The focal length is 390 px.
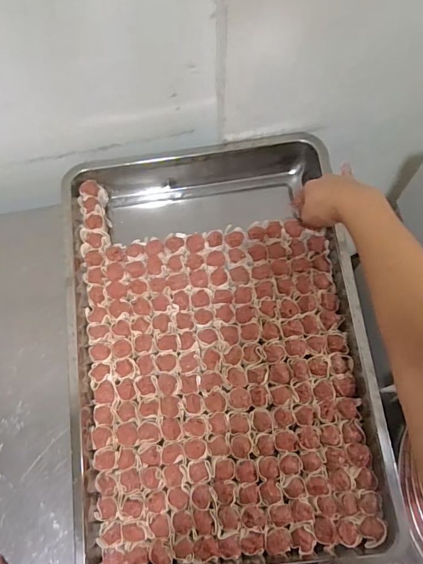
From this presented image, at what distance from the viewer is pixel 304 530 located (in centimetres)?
41.8

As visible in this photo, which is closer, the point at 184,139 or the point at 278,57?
the point at 278,57

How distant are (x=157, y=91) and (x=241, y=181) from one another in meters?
0.18

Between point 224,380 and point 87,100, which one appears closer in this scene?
point 224,380

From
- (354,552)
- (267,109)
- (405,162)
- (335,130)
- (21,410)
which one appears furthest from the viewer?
(405,162)

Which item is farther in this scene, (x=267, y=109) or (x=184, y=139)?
(x=184, y=139)

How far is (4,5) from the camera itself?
46.3 centimetres

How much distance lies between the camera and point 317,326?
53.1 centimetres

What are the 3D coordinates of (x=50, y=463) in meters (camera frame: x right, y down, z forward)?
(-0.220, 0.249, 0.486)

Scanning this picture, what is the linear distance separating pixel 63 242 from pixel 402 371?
463mm

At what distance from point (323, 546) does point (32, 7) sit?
0.66 m

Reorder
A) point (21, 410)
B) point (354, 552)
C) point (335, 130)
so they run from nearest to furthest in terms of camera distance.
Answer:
point (354, 552)
point (21, 410)
point (335, 130)

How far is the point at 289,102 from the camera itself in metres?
0.59

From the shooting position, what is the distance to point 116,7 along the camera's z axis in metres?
0.50

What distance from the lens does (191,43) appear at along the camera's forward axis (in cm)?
55.8

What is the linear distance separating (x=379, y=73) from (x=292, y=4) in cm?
19.0

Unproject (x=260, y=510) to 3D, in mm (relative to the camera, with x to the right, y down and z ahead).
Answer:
(60, 279, 428)

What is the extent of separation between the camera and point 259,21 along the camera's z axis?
50.0 centimetres

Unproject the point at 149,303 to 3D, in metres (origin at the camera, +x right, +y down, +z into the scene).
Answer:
(-0.087, 0.037, 0.552)

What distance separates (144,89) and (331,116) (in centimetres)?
26.5

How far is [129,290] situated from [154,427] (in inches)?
7.74

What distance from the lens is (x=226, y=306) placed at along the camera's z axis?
1.801 feet

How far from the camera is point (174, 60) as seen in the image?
22.27 inches
